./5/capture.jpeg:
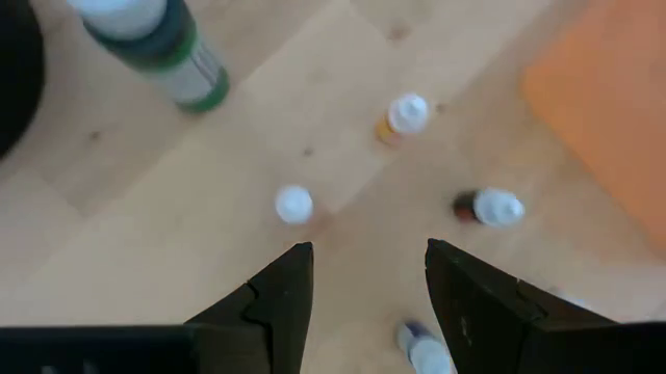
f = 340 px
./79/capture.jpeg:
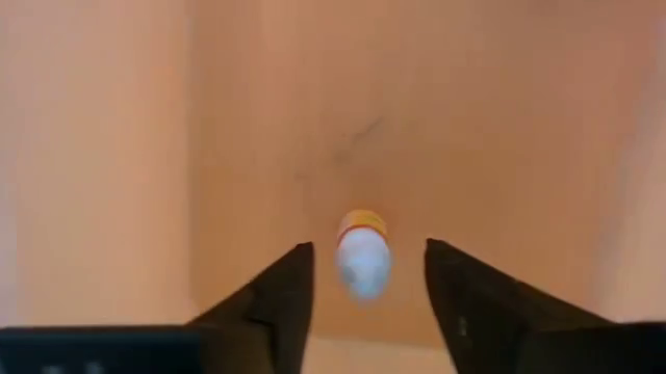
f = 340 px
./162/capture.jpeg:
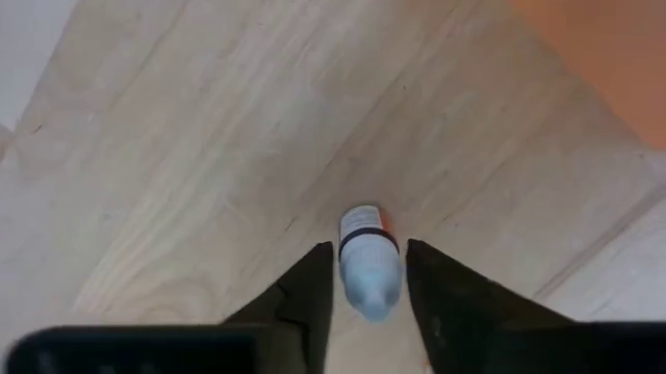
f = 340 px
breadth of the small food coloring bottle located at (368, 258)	2 centimeters
